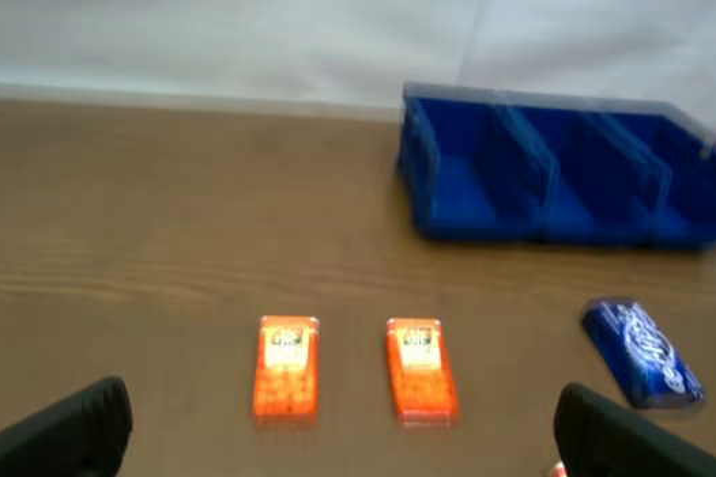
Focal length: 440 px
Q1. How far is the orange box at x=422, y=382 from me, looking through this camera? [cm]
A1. Approx. 27.7 cm

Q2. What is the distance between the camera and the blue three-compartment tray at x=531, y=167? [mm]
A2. Approx. 370 mm

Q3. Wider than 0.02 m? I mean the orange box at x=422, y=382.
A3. Yep

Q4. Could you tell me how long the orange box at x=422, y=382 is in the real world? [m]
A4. Approx. 0.075 m

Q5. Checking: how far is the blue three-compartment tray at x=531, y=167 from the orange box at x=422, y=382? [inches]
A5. Approx. 8.3 in

